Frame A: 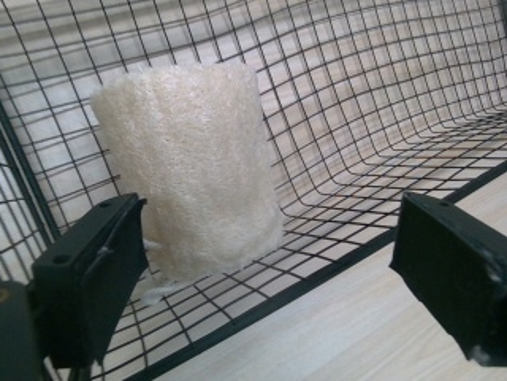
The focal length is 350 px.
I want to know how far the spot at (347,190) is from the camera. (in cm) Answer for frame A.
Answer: 22.1 centimeters, roughly.
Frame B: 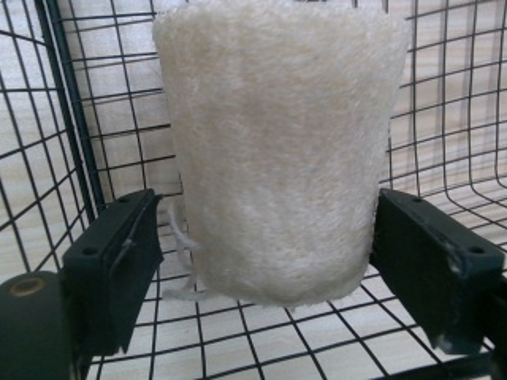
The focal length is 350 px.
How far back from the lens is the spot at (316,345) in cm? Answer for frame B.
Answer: Its depth is about 17.5 centimeters.
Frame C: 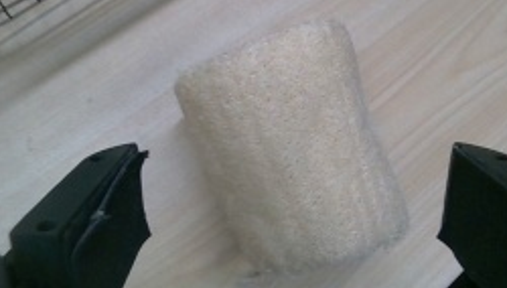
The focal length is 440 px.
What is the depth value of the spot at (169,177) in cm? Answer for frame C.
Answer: About 18.6 centimeters from the camera.
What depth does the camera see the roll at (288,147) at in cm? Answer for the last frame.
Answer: I'd estimate 13.4 centimeters.
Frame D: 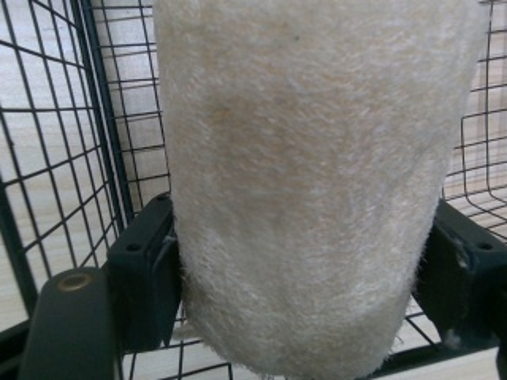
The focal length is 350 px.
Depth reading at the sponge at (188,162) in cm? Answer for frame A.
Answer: I'd estimate 11.4 centimeters.
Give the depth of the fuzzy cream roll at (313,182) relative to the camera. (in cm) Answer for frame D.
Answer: The fuzzy cream roll at (313,182) sits about 5.1 centimeters away.
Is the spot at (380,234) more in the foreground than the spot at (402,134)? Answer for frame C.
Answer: yes
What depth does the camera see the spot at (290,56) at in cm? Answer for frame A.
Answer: 20.5 centimeters from the camera.
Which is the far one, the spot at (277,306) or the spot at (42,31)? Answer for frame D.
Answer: The spot at (42,31) is deeper.
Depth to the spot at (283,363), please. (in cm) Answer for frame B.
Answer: I'd estimate 17.4 centimeters.
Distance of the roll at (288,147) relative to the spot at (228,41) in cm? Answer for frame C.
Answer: Roughly 8.6 centimeters in a straight line.
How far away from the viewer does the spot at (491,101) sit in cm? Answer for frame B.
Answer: 16.0 centimeters or so.
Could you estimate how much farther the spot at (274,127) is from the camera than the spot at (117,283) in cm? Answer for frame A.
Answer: Close to 12.5 centimeters.
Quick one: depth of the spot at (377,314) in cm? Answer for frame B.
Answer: Depth: 17.8 centimeters.
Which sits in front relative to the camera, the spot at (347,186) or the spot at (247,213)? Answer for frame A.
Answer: I'd say the spot at (247,213).
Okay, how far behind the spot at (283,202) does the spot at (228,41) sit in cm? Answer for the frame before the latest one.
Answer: Roughly 6.7 centimeters farther from the camera.
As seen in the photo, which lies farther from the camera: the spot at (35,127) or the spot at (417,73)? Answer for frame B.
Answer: The spot at (417,73) lies farther out.
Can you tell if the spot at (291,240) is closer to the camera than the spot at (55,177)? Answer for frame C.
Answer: yes
